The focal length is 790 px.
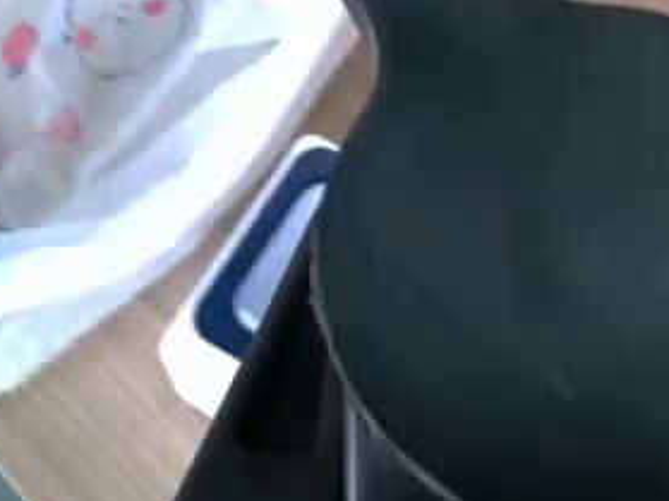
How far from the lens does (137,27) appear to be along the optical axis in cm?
42.6

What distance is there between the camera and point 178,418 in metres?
0.35

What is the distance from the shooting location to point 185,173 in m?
0.33

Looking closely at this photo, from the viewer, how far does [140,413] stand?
0.35 m

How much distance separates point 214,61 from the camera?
17.01 inches

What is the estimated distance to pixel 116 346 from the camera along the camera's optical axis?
1.201 feet

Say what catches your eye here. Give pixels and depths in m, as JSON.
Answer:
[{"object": "white barcode scanner", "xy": [264, 257], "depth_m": 0.316}]

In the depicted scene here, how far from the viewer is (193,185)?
0.33m

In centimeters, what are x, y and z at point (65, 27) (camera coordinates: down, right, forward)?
(-11.3, -13.5, 41.1)

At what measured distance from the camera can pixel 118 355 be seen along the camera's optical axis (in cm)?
36.4
